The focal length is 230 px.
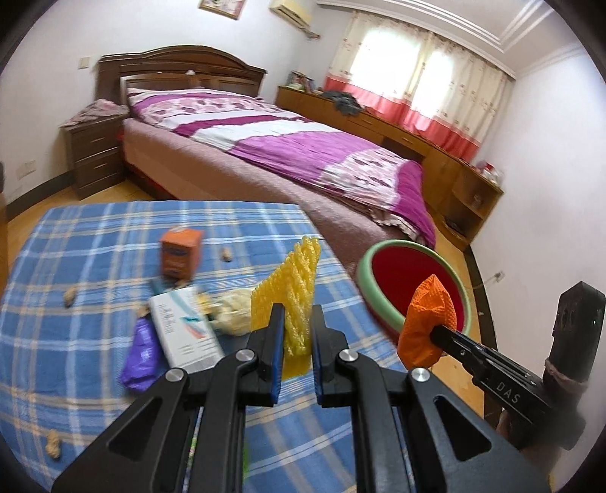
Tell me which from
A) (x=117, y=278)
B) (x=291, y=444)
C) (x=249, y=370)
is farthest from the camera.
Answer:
(x=117, y=278)

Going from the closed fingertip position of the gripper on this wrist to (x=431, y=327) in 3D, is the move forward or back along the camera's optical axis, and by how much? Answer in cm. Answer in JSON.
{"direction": "forward", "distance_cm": 4.0}

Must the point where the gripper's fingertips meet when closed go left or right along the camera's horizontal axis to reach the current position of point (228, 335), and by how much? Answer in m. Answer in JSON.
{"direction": "left", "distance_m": 0.078}

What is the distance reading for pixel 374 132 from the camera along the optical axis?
2.63m

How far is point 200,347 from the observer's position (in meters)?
0.19

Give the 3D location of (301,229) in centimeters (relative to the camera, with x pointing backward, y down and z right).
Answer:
(-43.7, -4.0, 0.2)

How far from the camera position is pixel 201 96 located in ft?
5.02

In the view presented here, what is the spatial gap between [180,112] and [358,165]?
1.22 metres

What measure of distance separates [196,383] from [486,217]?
2581 mm

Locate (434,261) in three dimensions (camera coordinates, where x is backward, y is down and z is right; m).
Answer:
(-0.437, 0.023, 0.286)

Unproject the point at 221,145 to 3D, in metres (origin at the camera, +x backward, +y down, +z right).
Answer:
(-0.941, -0.477, -0.358)

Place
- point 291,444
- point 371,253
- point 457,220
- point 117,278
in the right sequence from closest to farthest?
point 291,444
point 117,278
point 371,253
point 457,220

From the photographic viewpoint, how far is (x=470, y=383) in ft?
2.83

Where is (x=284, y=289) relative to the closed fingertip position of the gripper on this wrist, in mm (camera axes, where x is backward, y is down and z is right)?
(11, -15, -8)

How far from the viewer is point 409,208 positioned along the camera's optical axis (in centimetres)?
74.0

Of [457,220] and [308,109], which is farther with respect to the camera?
[308,109]

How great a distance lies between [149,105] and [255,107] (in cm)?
105.3

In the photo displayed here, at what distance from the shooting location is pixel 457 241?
6.793 feet

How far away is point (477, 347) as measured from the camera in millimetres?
134

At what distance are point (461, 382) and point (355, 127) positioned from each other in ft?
9.68

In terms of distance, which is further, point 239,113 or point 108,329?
point 239,113

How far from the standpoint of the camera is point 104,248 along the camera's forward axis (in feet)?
0.83

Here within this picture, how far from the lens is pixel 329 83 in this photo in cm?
274.2

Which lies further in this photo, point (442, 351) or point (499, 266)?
point (499, 266)

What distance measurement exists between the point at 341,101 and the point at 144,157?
99.67 inches

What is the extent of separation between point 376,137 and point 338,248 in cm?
250.8

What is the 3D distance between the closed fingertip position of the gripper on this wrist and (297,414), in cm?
13.6
